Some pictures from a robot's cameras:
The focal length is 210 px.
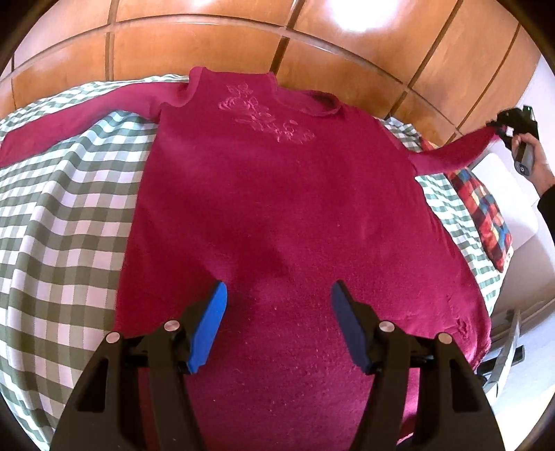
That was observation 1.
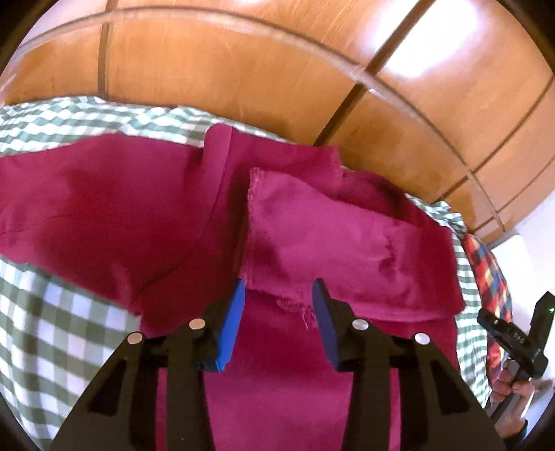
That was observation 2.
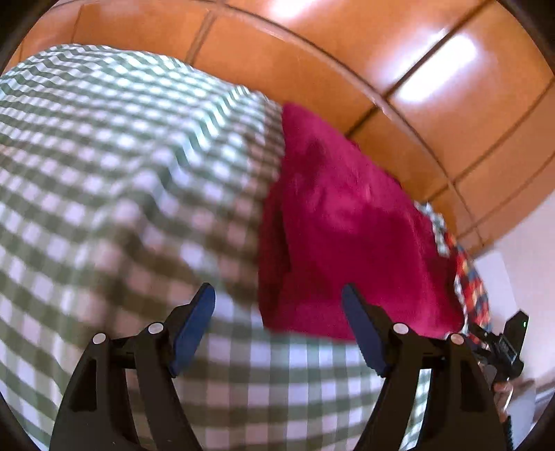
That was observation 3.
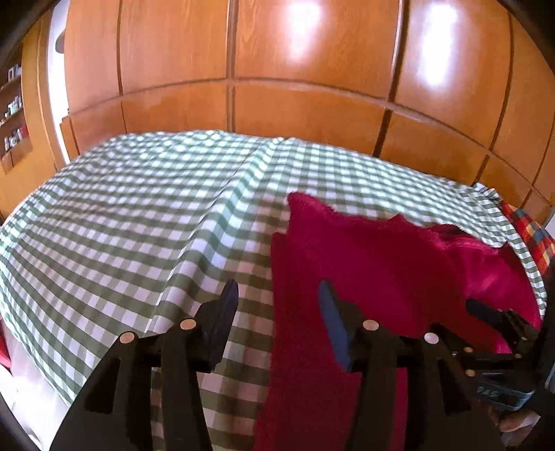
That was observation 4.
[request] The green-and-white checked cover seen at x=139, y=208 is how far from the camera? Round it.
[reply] 10 inches
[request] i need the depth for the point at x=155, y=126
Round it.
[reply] 20 inches
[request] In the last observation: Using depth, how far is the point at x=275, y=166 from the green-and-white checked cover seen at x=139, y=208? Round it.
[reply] 9 inches
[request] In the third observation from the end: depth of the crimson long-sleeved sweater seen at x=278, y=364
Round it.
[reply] 4 inches
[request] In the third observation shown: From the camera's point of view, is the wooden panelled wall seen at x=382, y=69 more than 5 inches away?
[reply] Yes
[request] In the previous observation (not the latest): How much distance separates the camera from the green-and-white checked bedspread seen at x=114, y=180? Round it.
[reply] 5 inches
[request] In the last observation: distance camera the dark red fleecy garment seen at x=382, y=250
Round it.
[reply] 7 inches
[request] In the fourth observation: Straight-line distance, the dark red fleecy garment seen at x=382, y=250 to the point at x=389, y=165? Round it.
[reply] 12 inches
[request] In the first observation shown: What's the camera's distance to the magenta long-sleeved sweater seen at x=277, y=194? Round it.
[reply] 7 inches
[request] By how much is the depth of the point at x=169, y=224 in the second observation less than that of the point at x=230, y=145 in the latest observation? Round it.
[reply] 11 inches
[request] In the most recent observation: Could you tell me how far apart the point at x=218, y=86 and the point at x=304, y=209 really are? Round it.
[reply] 17 inches
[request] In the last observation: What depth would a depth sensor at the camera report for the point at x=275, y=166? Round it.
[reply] 14 inches
